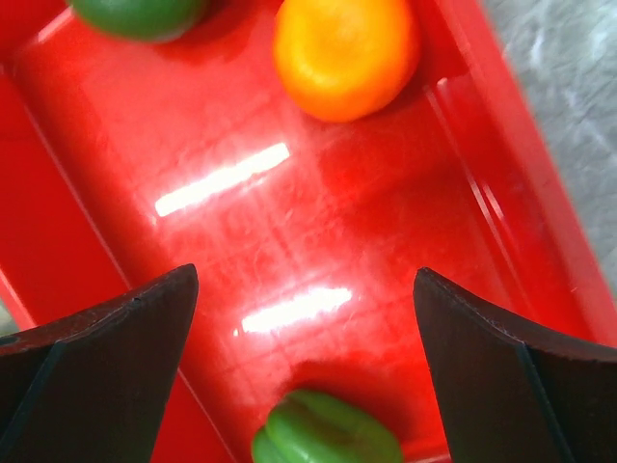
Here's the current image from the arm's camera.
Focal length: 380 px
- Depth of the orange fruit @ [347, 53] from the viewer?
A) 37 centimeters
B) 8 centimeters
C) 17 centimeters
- C
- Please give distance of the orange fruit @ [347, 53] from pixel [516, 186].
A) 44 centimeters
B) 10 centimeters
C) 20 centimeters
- B
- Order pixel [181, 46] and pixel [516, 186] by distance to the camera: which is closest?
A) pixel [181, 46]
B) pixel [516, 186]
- B
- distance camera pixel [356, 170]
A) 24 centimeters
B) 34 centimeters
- A
